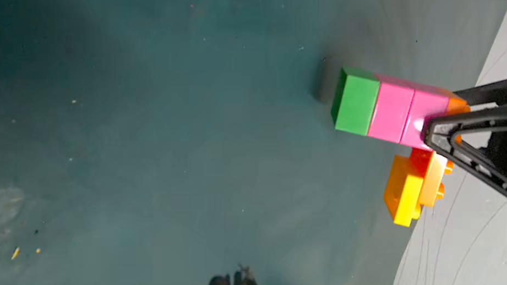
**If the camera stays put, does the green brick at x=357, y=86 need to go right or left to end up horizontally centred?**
left

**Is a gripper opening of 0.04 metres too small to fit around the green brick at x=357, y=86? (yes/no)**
No.

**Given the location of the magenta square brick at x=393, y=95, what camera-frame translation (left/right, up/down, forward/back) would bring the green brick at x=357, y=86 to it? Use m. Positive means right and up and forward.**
[+0.021, -0.005, -0.001]

